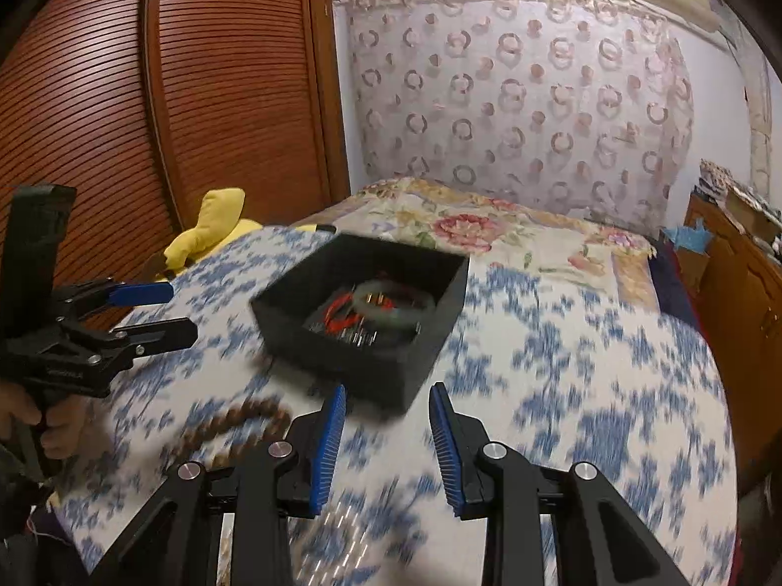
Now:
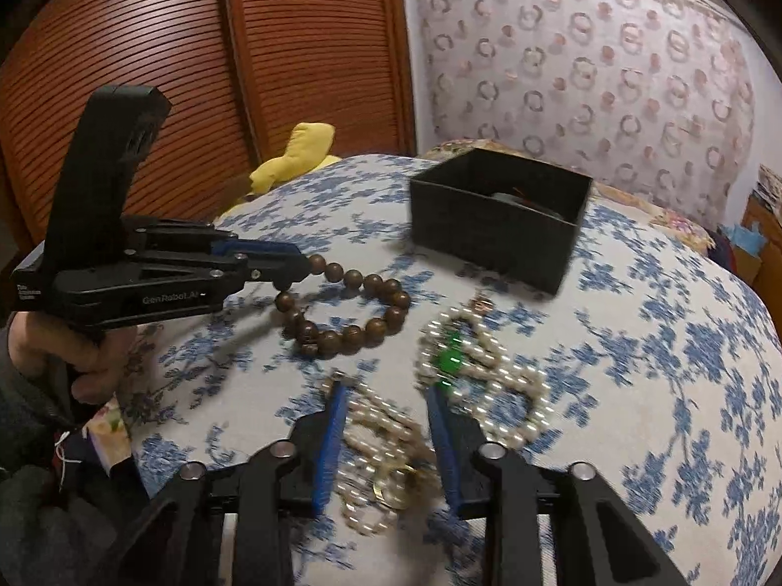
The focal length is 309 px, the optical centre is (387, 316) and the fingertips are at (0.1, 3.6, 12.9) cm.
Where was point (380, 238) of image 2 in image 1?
[245, 351]
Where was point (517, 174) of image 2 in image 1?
[387, 259]
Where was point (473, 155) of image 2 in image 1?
[338, 244]
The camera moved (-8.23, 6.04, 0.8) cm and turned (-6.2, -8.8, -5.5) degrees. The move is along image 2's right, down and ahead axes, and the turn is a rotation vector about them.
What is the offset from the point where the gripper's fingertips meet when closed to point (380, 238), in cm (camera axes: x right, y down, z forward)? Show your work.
Match in image 1: (245, 351)
Lens distortion: too large to triangulate
Estimated depth ≈ 26.7 cm
Right of the camera ≈ -0.6 cm
Down from the camera ≈ -6.9 cm
From the fingertips = (right, down, depth) - fingertips = (-0.6, -6.9, 26.7) - (0.1, 3.6, 12.9) = (-0.7, -10.5, 13.8) cm
Between the fingers? no
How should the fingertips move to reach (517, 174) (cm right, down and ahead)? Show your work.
Match in image 1: (387, 259)
Lens distortion: too large to triangulate
Estimated depth ≈ 26.6 cm
Right of the camera ≈ 13.1 cm
Down from the camera ≈ -14.2 cm
From the fingertips = (right, down, depth) - fingertips = (13.1, -14.2, 26.6) - (0.1, 3.6, 12.9) = (13.0, -17.8, 13.7) cm
Between the fingers? no
